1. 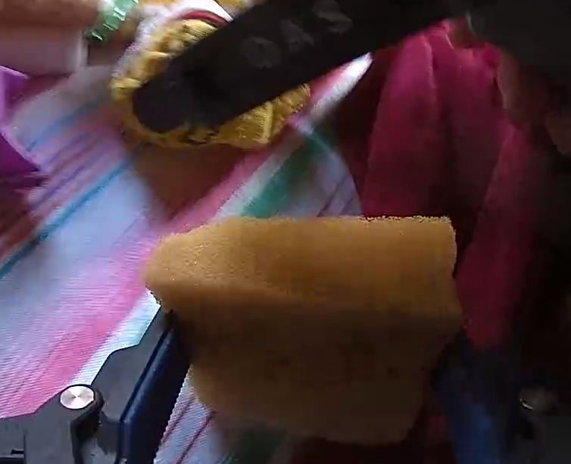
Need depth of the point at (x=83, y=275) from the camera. 6.2 inches
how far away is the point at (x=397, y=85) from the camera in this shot 9.3 inches
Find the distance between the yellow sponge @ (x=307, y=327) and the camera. 4.0 inches
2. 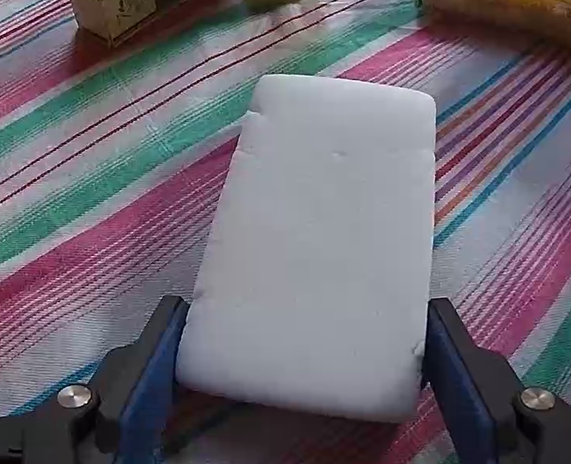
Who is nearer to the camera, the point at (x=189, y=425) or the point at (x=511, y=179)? the point at (x=189, y=425)
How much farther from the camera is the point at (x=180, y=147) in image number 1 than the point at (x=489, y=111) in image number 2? 1.6 inches
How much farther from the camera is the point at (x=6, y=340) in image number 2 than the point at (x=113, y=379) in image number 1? 1.2 inches
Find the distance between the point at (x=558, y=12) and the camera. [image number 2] 6.6 inches
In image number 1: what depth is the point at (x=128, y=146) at 7.6 inches
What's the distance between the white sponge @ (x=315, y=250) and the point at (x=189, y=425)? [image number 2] 2.2 inches
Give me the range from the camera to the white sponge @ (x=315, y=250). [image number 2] 4.5 inches
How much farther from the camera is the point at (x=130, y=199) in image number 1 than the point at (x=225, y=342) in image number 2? 3.0 inches
